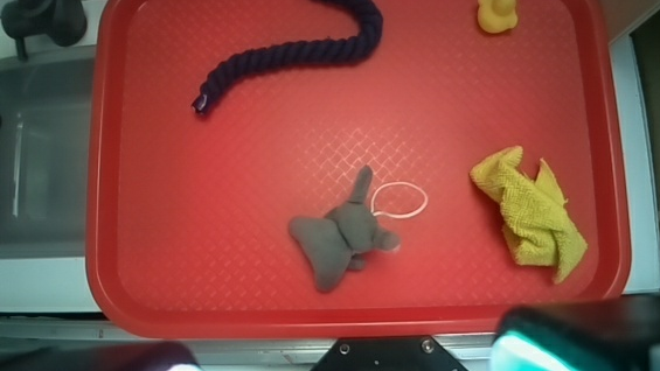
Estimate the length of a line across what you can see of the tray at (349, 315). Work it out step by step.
True size ≈ 40.1 cm
Opposite edges: (90, 151), (618, 136)
Apparent size = sqrt((618 - 90)^2 + (151 - 136)^2) = 528 px
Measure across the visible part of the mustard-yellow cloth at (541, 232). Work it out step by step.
True size ≈ 10.5 cm
Opposite edges: (499, 151), (565, 278)
Apparent size = sqrt((565 - 499)^2 + (278 - 151)^2) = 143 px
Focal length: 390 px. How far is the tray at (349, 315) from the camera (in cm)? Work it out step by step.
Distance = focal length * true size / apparent size = 390 * 40.1 / 528 = 29.6 cm
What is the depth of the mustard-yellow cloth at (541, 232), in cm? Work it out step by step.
Distance = focal length * true size / apparent size = 390 * 10.5 / 143 = 28.6 cm
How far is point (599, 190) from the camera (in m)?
0.291
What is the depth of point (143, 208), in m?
0.283
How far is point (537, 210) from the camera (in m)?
0.267
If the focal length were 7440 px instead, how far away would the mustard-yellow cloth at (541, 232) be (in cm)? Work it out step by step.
Distance = focal length * true size / apparent size = 7440 * 10.5 / 143 = 546.3 cm
